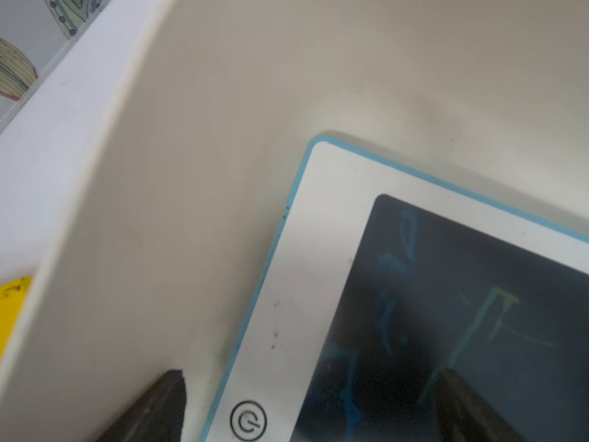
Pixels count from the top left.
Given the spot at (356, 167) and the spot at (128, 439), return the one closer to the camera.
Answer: spot at (128, 439)
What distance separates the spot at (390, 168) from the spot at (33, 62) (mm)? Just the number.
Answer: 236
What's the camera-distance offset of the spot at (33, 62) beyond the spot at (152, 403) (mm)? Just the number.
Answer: 122
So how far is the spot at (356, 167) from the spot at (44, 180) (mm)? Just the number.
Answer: 143
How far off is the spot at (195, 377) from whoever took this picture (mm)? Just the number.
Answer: 112
